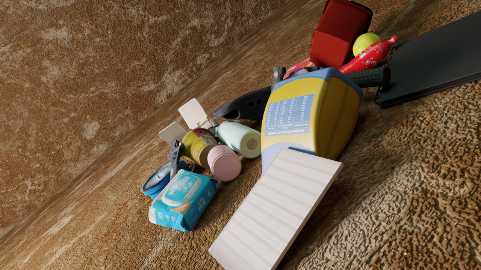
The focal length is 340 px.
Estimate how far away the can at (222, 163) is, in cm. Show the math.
Opposite edges: (224, 145), (224, 181)
Actual size ≈ 8.3 cm
Size in the image = 181 − 145 = 36 px
Depth = focal length × actual size ÷ size in the image = 340 × 8.3 ÷ 36 = 78.4 cm
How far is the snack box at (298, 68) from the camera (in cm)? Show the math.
Opposite edges: (282, 78), (318, 67)
Actual size ≈ 11.7 cm
Size in the image = √((318 − 282)² + (78 − 67)²) = 38 px
Depth = focal length × actual size ÷ size in the image = 340 × 11.7 ÷ 38 = 104.7 cm
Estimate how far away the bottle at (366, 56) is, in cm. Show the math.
Opposite edges: (345, 73), (395, 36)
Actual size ≈ 13.8 cm
Size in the image = √((395 − 345)² + (73 − 36)²) = 62 px
Depth = focal length × actual size ÷ size in the image = 340 × 13.8 ÷ 62 = 75.7 cm
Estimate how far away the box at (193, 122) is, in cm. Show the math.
Opposite edges: (164, 140), (202, 107)
Actual size ≈ 14.6 cm
Size in the image = √((202 − 164)² + (140 − 107)²) = 50 px
Depth = focal length × actual size ÷ size in the image = 340 × 14.6 ÷ 50 = 99.3 cm
